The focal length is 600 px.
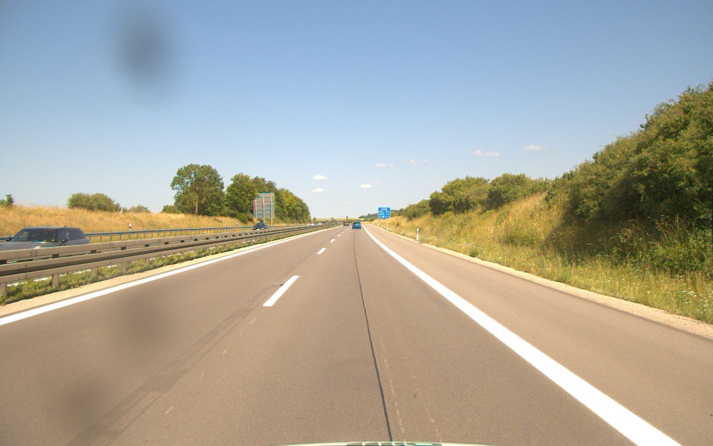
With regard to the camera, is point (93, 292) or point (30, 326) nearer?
point (30, 326)

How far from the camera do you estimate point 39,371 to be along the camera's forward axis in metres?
6.08

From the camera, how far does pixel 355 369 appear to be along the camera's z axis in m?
6.28

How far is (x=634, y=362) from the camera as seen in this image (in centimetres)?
675

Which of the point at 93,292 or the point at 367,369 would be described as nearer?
the point at 367,369

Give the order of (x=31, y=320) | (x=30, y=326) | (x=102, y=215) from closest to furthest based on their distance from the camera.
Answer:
(x=30, y=326), (x=31, y=320), (x=102, y=215)

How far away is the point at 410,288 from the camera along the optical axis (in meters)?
14.2

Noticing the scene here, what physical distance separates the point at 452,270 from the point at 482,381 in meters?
13.8

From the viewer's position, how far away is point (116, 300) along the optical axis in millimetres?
11453

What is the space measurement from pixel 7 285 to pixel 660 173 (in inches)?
653

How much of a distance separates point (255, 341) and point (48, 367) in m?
2.38

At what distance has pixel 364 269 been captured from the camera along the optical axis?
1961 centimetres

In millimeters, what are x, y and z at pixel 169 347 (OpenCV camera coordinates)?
(-2381, 1508, 7392)

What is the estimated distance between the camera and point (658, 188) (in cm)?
1790

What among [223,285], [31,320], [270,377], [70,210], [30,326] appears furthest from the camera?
[70,210]

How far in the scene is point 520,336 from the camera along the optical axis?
8.21 meters

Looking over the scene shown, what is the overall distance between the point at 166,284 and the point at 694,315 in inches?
442

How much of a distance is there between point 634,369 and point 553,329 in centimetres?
239

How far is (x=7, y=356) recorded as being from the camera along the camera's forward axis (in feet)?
22.2

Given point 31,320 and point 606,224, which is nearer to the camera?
point 31,320

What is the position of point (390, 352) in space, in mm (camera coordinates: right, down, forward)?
(333, 1516, 7167)

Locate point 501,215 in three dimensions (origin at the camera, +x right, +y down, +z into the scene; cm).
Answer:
(901, -23, 3884)

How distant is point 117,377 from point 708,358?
6581 millimetres
